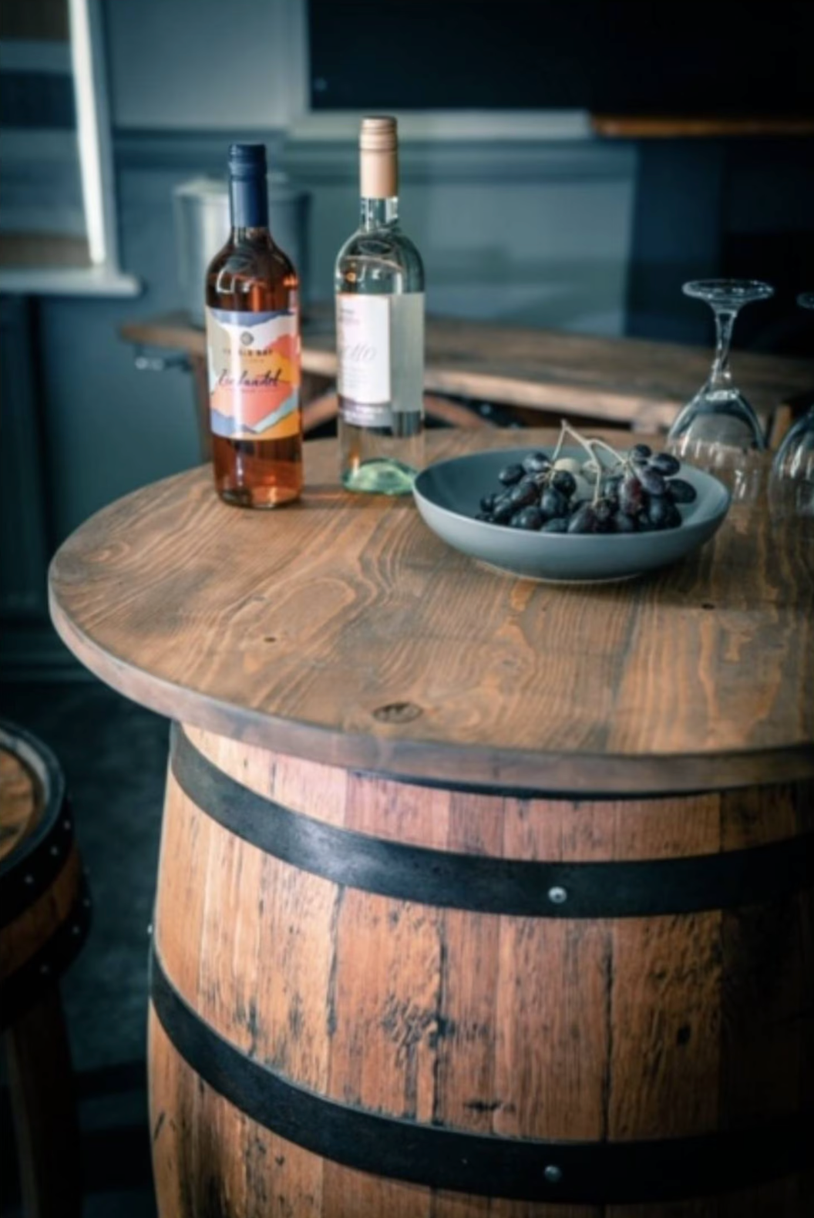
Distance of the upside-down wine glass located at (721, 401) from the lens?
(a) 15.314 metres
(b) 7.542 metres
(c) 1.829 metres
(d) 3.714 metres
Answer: c
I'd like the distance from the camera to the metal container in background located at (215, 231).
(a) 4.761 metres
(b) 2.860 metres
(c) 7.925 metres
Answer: b
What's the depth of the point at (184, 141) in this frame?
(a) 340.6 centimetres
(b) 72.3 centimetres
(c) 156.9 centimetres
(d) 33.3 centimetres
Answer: a
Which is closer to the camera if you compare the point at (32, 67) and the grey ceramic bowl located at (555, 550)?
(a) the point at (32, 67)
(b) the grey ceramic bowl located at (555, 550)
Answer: b
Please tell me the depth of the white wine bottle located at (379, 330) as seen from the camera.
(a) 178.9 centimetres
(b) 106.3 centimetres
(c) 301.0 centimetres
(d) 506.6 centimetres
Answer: a
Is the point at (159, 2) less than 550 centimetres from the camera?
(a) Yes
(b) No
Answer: a
